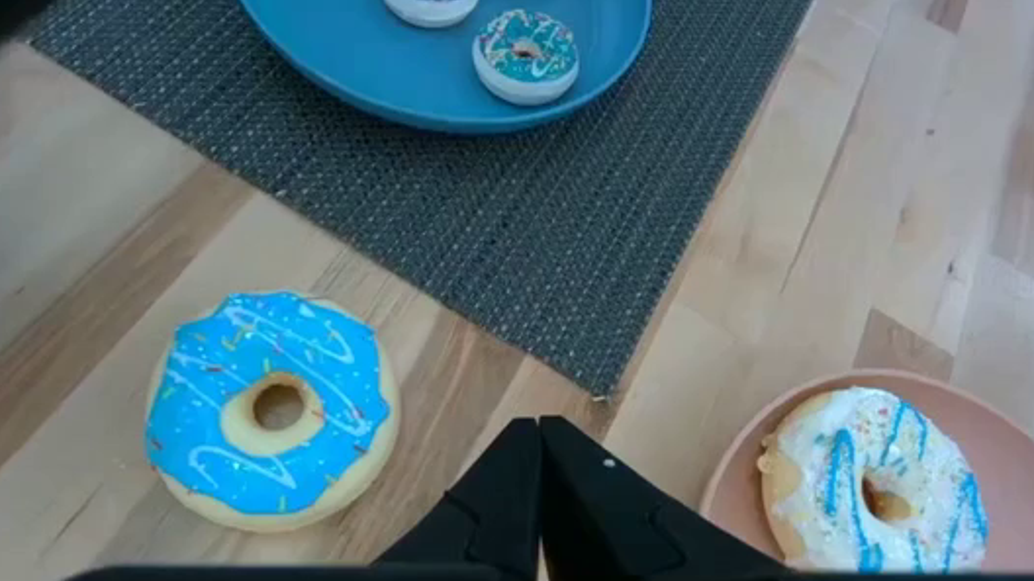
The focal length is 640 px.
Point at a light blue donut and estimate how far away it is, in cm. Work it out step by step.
Pixel: (269, 333)
Edge pixels: (165, 360), (370, 444)
Size in pixels = √((370 - 165)² + (444 - 360)²) = 222 px
Real size ≈ 7.3 cm
Depth = focal length · real size / size in pixels = 640 · 7.3 / 222 = 21.0 cm
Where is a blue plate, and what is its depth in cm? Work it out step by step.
Pixel: (394, 67)
Edge pixels: (282, 56), (635, 56)
Size in pixels = 635 - 282 = 353 px
Real size ≈ 16.5 cm
Depth = focal length · real size / size in pixels = 640 · 16.5 / 353 = 29.9 cm
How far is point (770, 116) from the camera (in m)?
0.356
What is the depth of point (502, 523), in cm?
6.8
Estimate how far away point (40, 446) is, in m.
0.223
